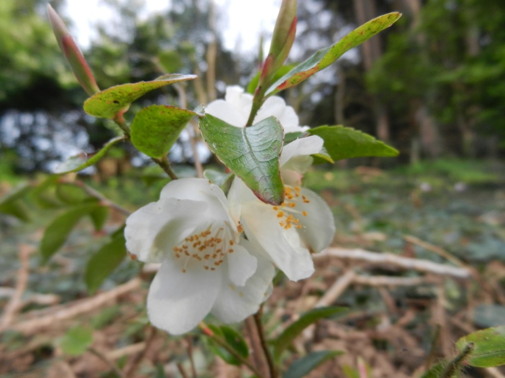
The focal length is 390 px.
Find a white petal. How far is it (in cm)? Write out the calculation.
Location: (246, 293)
Endpoints: (223, 320), (269, 260)
Apparent span = √((269 − 223)² + (320 − 260)²) = 76 px
Physical span ≈ 2.2 cm
Depth = focal length × physical span ÷ apparent span = 390 × 2.2 ÷ 76 = 11.3 cm
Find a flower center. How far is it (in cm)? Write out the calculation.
Location: (205, 248)
Endpoints: (175, 257), (232, 239)
Apparent span = √((232 − 175)² + (257 − 239)²) = 60 px
Physical span ≈ 1.9 cm
Depth = focal length × physical span ÷ apparent span = 390 × 1.9 ÷ 60 = 12.3 cm
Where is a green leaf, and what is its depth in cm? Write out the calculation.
Location: (333, 52)
Endpoints: (266, 94), (399, 13)
Apparent span = √((399 − 266)² + (94 − 13)²) = 156 px
Physical span ≈ 4.1 cm
Depth = focal length × physical span ÷ apparent span = 390 × 4.1 ÷ 156 = 10.2 cm
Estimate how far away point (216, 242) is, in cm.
12.8
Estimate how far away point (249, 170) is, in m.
0.087
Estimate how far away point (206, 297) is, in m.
0.114
